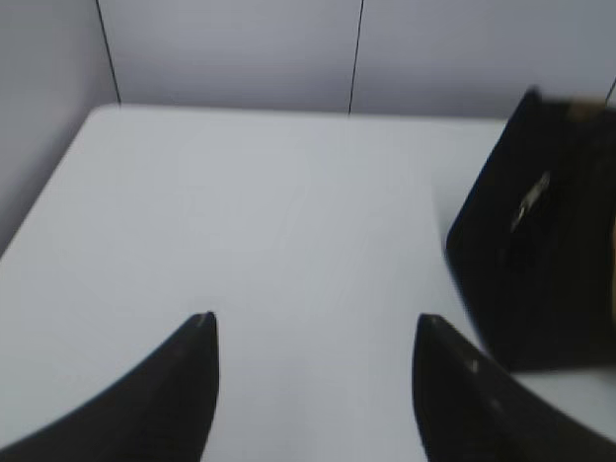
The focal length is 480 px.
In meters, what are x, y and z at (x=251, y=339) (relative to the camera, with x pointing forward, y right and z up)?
(0.434, -0.050, -0.096)

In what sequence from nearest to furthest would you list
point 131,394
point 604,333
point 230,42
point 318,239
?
point 131,394, point 604,333, point 318,239, point 230,42

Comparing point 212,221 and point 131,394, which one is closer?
point 131,394

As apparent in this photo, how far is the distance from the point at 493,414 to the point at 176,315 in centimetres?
40.4

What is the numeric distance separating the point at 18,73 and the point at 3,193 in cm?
13.2

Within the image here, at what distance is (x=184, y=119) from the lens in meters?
0.716

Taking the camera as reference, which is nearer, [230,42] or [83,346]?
[83,346]

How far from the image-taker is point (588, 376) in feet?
1.382

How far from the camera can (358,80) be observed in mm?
725

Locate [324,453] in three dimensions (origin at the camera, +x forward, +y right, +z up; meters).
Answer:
(0.362, 0.012, -0.163)

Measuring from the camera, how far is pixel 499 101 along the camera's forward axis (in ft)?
2.348

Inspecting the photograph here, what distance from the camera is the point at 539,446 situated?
68 millimetres

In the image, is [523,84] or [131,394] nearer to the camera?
[131,394]

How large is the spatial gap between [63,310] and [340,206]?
0.309 meters

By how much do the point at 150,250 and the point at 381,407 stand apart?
279mm

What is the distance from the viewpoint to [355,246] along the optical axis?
529mm

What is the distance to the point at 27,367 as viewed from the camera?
401 mm

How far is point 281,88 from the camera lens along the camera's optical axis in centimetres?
74.6

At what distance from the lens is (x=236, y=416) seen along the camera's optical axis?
381 millimetres

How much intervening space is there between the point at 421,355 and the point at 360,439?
289 mm

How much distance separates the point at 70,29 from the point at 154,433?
0.689 meters

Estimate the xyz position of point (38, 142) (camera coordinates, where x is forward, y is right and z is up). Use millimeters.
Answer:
(578, -321, 105)

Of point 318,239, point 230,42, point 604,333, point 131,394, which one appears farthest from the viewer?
point 230,42
